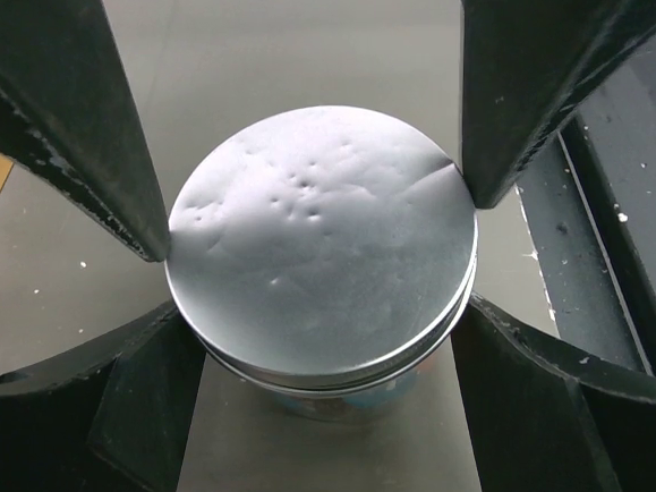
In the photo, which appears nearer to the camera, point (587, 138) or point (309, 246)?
point (309, 246)

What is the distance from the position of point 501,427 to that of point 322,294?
0.052 m

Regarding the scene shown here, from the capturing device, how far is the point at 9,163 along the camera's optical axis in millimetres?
214

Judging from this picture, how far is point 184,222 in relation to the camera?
118 millimetres

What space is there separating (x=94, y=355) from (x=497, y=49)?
4.03 inches

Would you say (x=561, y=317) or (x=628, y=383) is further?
(x=561, y=317)

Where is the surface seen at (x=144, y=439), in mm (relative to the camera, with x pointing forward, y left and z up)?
(96, 40, -42)

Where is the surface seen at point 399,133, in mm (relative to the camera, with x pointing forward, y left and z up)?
(124, -20, 32)

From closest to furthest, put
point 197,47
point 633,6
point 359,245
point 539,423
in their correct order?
point 633,6, point 539,423, point 359,245, point 197,47

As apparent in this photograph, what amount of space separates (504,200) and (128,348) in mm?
168

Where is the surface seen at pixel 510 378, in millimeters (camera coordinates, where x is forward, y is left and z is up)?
(96, -40, -29)

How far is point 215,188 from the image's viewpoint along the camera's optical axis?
12.2 centimetres

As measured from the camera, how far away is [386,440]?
0.506ft

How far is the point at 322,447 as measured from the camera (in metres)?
0.154

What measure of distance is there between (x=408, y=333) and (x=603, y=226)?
0.511 ft

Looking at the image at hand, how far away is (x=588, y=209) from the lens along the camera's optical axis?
213mm

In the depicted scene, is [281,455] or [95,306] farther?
[95,306]

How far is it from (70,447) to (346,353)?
0.053 m

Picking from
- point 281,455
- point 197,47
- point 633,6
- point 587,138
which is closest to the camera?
point 633,6

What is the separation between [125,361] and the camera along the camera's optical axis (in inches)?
3.44

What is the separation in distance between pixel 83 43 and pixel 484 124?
0.084m

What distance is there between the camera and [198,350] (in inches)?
5.26

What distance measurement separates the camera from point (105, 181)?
8.1 centimetres
